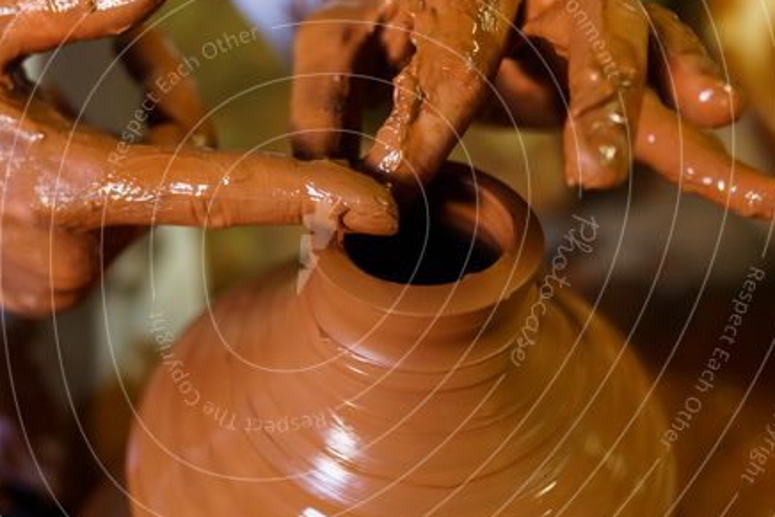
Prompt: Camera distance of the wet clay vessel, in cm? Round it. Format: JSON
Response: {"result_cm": 43}

